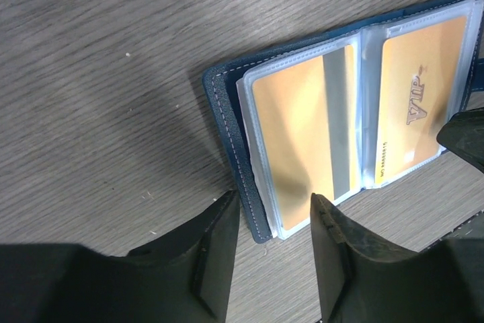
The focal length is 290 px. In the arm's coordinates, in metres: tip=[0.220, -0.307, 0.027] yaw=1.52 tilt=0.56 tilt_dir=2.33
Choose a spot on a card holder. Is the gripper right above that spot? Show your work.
Card holder: at (335, 104)
Going straight down, the gripper lands at: (271, 195)
Error right in the picture: about 0.034 m
Error up in the picture: about 0.045 m
Picture right, in the arm's axes = (cos(yaw), sin(yaw)) = (cos(1.52), sin(1.52)) = (0.051, 0.999)
Picture up, in the arm's axes = (-sin(yaw), cos(yaw)) = (-0.999, 0.051)
Move = error right * picture right + error up * picture up = 0.034 * (0.051, 0.999) + 0.045 * (-0.999, 0.051) = (-0.043, 0.036) m
New position = tip + move = (0.220, -0.307) + (-0.043, 0.036) = (0.177, -0.271) m
Length of the move = sqrt((-0.043)^2 + 0.036^2) = 0.056 m
Lined up (within 0.02 m)? 0.056 >= 0.02, so no
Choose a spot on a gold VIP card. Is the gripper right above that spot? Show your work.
Gold VIP card: at (420, 53)
Going straight down, the gripper lands at: (271, 195)
Error right in the picture: about 0.081 m
Error up in the picture: about 0.067 m
Picture right, in the arm's axes = (cos(yaw), sin(yaw)) = (cos(1.52), sin(1.52)) = (0.051, 0.999)
Picture up, in the arm's axes = (-sin(yaw), cos(yaw)) = (-0.999, 0.051)
Move = error right * picture right + error up * picture up = 0.081 * (0.051, 0.999) + 0.067 * (-0.999, 0.051) = (-0.063, 0.084) m
New position = tip + move = (0.220, -0.307) + (-0.063, 0.084) = (0.157, -0.223) m
Length of the move = sqrt((-0.063)^2 + 0.084^2) = 0.105 m
Lined up (within 0.02 m)? 0.105 >= 0.02, so no
